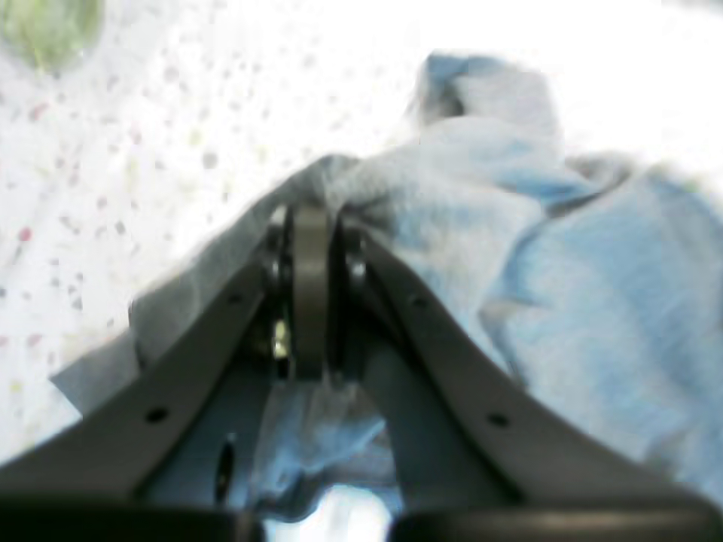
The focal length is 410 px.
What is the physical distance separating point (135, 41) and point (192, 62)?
0.173 ft

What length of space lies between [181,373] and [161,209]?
0.897 ft

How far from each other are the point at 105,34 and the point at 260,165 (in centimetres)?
17.7

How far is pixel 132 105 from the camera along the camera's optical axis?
31.1 centimetres

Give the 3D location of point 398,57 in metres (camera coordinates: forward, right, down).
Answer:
(0.329, 0.028, -0.168)

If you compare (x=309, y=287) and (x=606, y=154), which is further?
(x=606, y=154)

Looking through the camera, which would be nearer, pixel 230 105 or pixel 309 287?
pixel 309 287

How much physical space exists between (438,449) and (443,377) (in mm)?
12

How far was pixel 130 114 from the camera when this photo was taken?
12.18 inches

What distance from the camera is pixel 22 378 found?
27.5 cm

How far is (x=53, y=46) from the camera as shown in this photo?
315 millimetres

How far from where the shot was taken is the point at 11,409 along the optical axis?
27.1 cm

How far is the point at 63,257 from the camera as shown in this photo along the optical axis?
11.36 inches

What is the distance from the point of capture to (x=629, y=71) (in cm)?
33.7

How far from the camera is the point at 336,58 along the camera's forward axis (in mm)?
326

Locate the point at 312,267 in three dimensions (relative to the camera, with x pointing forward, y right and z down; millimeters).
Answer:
(95, -12, -1)

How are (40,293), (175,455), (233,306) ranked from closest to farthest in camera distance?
(175,455) < (233,306) < (40,293)
